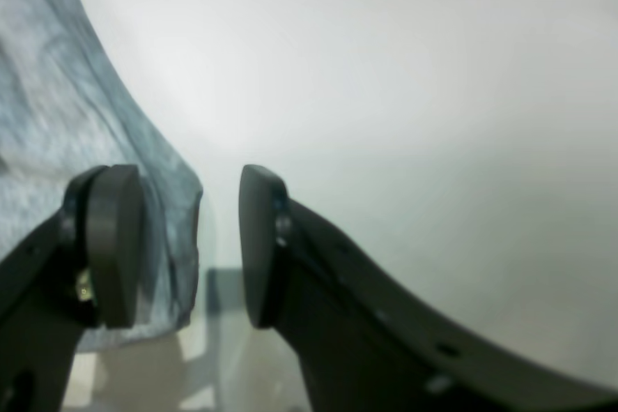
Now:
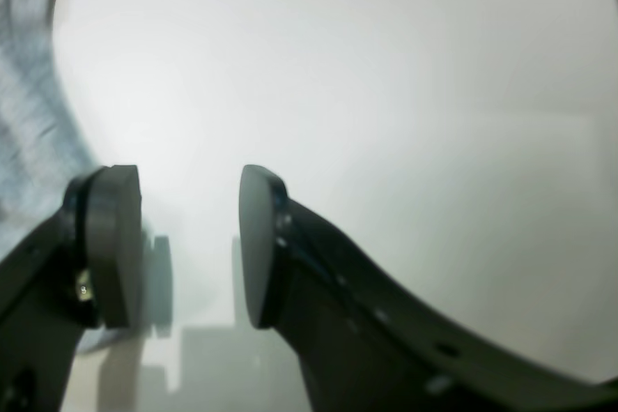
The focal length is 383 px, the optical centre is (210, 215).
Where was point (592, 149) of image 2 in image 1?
out of view
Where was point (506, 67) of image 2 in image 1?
out of view
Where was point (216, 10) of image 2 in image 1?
out of view
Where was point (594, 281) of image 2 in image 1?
out of view
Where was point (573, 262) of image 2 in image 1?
out of view
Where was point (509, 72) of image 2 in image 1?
out of view
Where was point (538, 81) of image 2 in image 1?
out of view
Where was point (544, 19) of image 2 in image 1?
out of view
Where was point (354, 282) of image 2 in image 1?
on the gripper
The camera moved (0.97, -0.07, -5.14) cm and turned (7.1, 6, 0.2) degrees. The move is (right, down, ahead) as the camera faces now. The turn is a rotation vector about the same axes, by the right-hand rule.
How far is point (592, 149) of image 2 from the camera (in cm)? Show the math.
Same point in image 1: out of view, so can't triangulate
Estimated depth ≈ 20.1 cm
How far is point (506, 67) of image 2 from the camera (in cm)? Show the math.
Same point in image 1: out of view, so can't triangulate
Estimated depth ≈ 19.6 cm
